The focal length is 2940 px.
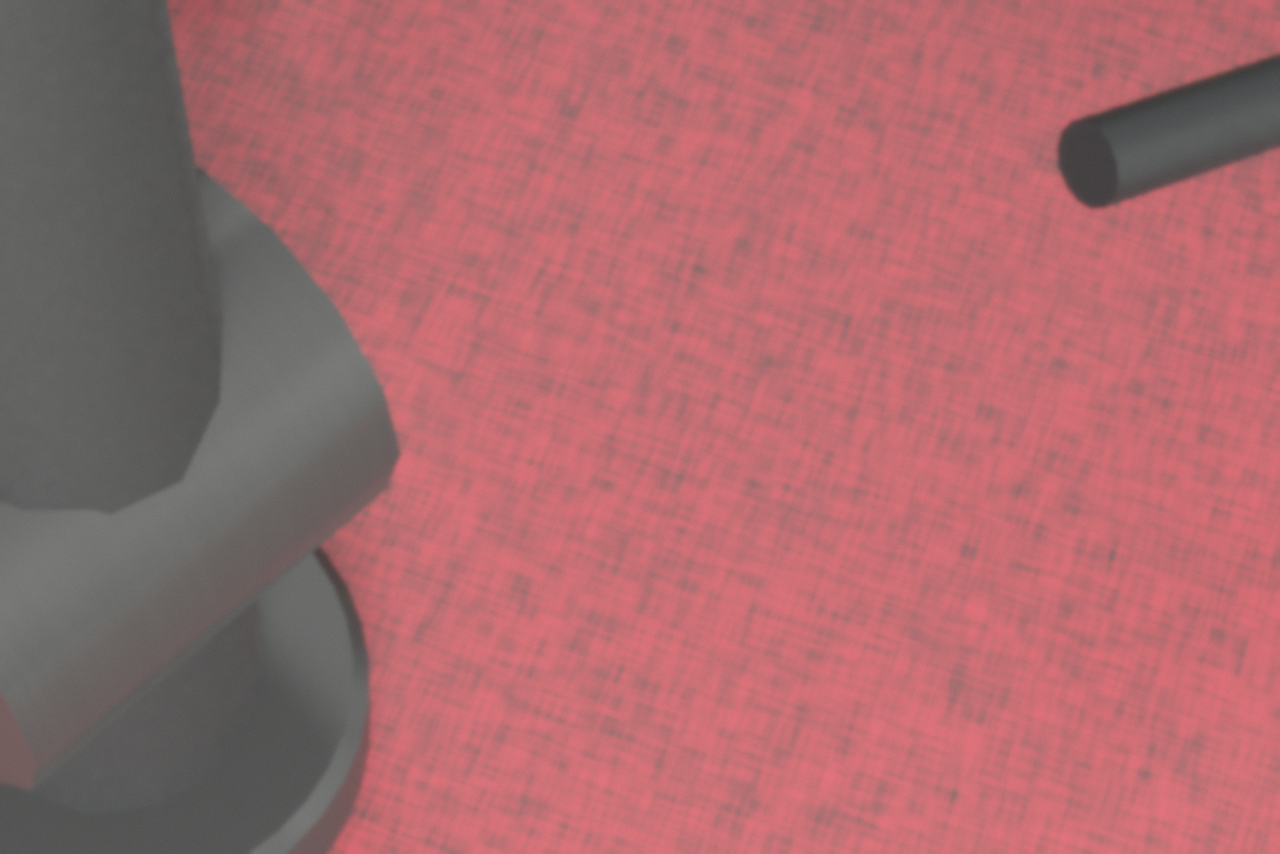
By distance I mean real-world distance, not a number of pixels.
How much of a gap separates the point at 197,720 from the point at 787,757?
0.528 ft

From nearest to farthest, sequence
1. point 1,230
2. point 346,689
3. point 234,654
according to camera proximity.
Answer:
point 1,230 → point 234,654 → point 346,689

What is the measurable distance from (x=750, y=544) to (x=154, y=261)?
11.06 inches

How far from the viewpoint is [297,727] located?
0.710 m

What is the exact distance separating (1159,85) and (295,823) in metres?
0.353

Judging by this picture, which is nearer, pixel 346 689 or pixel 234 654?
pixel 234 654

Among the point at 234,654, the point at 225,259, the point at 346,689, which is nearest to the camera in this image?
the point at 225,259

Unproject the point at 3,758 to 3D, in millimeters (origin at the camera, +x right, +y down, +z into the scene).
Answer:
(-132, 69, 609)

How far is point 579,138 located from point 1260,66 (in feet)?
0.718

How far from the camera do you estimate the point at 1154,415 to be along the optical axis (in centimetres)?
81.4

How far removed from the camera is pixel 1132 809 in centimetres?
75.2

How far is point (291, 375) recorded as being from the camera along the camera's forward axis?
602 millimetres

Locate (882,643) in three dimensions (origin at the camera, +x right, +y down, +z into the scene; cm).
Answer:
(6.4, 5.7, 77.2)

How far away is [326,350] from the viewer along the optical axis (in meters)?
0.606

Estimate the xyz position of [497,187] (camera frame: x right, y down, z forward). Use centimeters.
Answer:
(-4.1, -6.8, 83.8)

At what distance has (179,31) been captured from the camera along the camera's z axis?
2.819ft

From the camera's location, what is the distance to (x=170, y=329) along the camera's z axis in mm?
556

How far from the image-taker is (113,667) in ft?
1.948

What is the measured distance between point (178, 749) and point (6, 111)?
9.34 inches

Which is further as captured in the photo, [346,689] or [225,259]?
[346,689]

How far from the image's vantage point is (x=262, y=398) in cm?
59.8

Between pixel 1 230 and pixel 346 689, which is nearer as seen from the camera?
pixel 1 230

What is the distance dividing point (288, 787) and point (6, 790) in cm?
6.6
